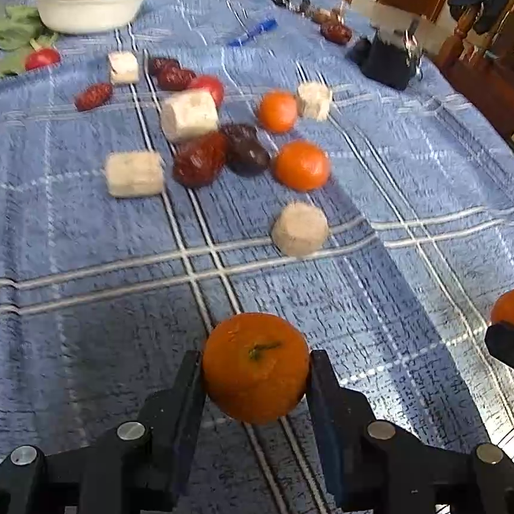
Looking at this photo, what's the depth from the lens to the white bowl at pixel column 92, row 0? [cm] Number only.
26

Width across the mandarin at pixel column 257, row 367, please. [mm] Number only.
32

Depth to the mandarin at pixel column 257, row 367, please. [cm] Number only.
10

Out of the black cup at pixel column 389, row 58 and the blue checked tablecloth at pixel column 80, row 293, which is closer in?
blue checked tablecloth

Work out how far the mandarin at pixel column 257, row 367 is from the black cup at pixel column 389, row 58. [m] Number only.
0.36

